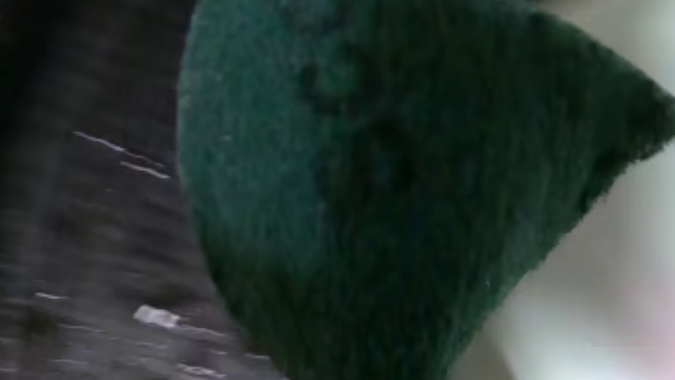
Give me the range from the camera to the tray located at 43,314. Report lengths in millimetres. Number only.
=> 126
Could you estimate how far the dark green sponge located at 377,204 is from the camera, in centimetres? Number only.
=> 6.5
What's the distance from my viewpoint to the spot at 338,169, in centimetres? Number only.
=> 6.6
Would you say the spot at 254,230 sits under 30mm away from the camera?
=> No
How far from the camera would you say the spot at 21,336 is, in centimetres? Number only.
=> 12.6
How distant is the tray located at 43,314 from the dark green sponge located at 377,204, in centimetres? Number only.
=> 9.2
